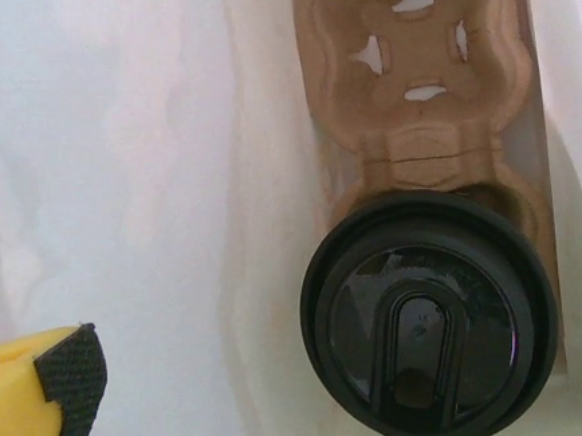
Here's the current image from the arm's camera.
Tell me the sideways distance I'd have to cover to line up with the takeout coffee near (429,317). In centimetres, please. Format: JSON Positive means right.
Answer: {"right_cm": 2.3}
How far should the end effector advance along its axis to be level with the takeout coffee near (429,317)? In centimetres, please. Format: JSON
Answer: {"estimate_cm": 6.4}
